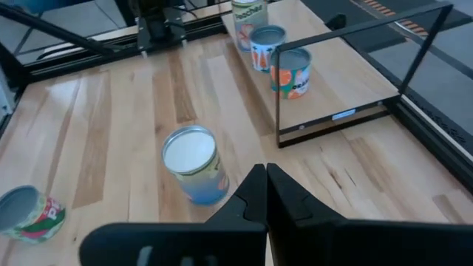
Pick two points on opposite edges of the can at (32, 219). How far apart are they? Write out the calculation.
Physical size: about 7.8 cm
Endpoints: (32, 186), (32, 243)
Size in the image = 243 - 186 = 57 px
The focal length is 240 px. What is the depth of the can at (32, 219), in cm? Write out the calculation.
Depth = focal length * physical size / size in the image = 240 * 7.8 / 57 = 32.8 cm
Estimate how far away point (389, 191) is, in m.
0.320
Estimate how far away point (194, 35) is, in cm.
63.5
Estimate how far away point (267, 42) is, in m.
0.410
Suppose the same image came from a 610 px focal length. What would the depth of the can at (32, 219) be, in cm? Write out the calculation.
Depth = focal length * physical size / size in the image = 610 * 7.8 / 57 = 83.5 cm
